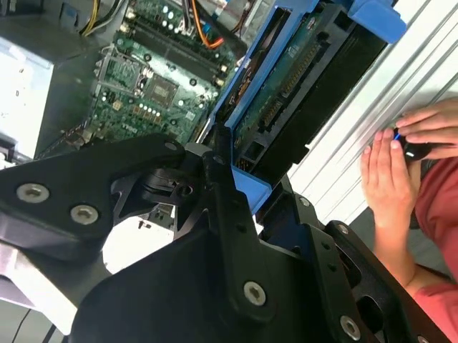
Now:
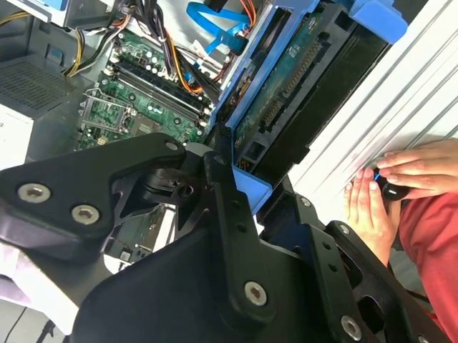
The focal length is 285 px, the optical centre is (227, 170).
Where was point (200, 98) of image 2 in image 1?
[216, 55]
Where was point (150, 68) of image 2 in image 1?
[166, 24]
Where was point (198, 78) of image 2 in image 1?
[217, 29]
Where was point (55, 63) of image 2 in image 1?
[69, 24]
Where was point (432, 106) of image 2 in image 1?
[454, 60]
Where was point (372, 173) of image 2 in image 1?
[392, 133]
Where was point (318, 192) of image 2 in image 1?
[335, 158]
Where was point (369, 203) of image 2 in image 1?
[390, 163]
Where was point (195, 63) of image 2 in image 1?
[214, 13]
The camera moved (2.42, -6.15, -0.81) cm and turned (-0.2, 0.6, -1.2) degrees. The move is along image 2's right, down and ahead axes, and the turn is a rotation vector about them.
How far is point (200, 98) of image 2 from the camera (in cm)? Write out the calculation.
In image 1: (216, 55)
Lens distortion: small
With the camera's turn undone = (216, 55) rotated by (0.2, -0.6, 1.2) degrees = (215, 54)
Disparity in y = 54 - 98 = -44 px
Pixels from centre = 54 - 170 = -116 px
Depth = (focal length · move down - pixels from centre · move ahead) / disparity = (285 · (-6.15) - (-116) · (-0.81)) / (-44) = (-1752.75 - 93.96) / (-44) = -1846.71 / (-44) = 42.0 cm
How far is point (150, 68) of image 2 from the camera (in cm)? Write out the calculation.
In image 1: (166, 24)
Lens distortion: small
With the camera's turn undone = (166, 24) rotated by (0.2, -0.6, 1.2) degrees = (166, 21)
Disparity in y = 21 - 68 = -47 px
Pixels from centre = 21 - 170 = -149 px
Depth = (focal length · move down - pixels from centre · move ahead) / disparity = (285 · (-6.15) - (-149) · (-0.81)) / (-47) = (-1752.75 - 120.69) / (-47) = -1873.44 / (-47) = 39.9 cm
